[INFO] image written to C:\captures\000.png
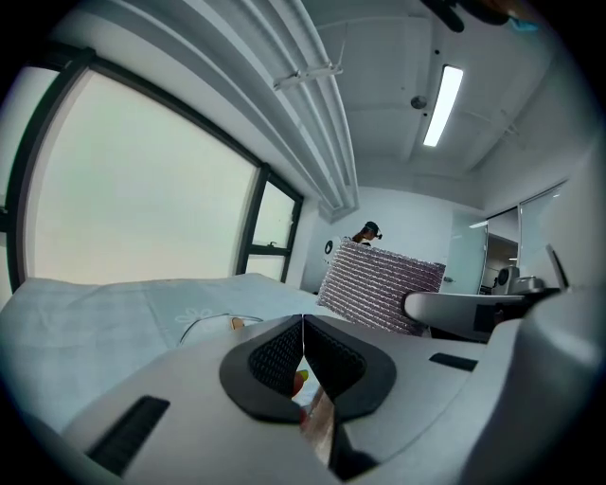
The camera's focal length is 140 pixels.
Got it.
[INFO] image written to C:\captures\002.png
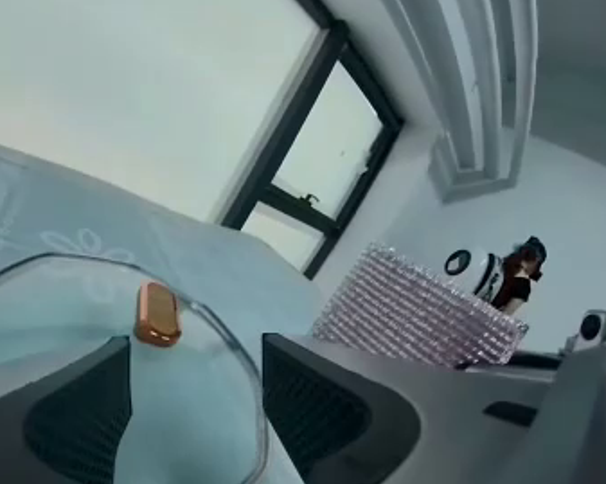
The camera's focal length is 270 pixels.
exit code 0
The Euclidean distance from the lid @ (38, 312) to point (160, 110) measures 0.91 m.
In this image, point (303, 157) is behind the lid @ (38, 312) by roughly 1.28 m.
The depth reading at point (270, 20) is 0.95 m.
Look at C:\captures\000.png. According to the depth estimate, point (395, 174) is 2.50 m from the camera.
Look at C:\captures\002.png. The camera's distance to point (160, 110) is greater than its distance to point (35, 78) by 0.37 m.
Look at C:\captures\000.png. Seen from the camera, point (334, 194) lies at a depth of 2.34 m.
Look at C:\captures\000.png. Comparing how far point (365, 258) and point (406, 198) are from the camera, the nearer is point (365, 258).
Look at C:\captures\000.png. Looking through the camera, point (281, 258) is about 2.10 m away.
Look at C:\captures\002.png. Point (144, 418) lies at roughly 0.18 m from the camera.
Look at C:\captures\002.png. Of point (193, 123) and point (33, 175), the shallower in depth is point (33, 175).
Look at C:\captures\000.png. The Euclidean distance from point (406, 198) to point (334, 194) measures 1.48 m.
